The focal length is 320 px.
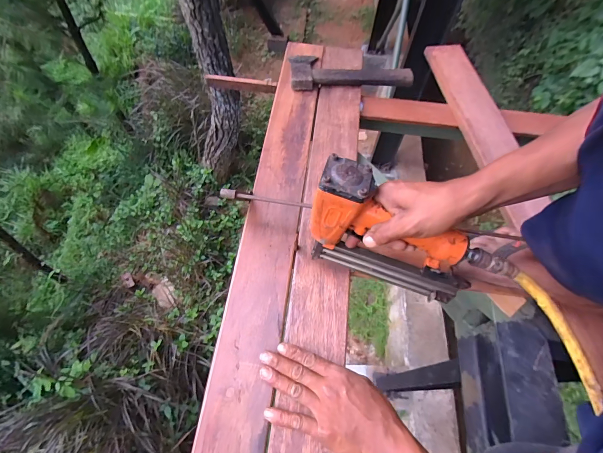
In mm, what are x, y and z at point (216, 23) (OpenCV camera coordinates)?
(-551, -1319, 2097)

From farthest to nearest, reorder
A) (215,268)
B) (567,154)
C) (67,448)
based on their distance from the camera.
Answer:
(215,268), (67,448), (567,154)

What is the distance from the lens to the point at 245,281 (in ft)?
1.595

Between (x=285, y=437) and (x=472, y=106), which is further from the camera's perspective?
(x=472, y=106)

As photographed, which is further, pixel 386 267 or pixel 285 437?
pixel 386 267

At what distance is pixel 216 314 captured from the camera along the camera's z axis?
266.6cm

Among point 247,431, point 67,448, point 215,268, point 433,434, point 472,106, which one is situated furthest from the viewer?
point 215,268

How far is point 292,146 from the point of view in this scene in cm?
62.0

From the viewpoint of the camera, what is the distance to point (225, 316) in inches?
18.17

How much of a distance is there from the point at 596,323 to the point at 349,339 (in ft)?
8.099

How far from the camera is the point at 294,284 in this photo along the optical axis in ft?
1.614

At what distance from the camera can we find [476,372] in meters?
0.604

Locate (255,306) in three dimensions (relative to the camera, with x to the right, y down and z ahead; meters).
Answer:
(-0.068, 0.117, 0.472)

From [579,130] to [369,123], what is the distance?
0.435 meters

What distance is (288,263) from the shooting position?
19.96 inches

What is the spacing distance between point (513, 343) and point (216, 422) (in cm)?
44.1

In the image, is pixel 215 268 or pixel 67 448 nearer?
pixel 67 448

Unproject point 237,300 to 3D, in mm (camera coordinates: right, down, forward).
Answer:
(-94, 109, 473)

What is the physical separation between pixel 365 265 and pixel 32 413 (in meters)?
2.339

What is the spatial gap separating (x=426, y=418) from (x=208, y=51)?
111.87 inches

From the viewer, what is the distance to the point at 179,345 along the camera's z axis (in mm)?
2351

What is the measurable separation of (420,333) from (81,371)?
7.107 ft

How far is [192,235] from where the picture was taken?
110.55 inches
